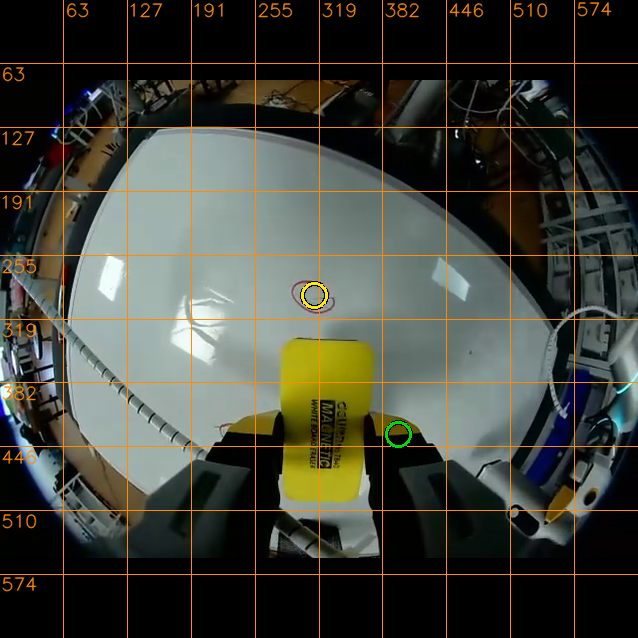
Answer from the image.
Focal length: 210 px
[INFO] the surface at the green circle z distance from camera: 8.7 cm
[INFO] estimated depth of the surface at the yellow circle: 18.0 cm
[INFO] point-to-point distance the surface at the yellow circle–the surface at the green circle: 12.9 cm
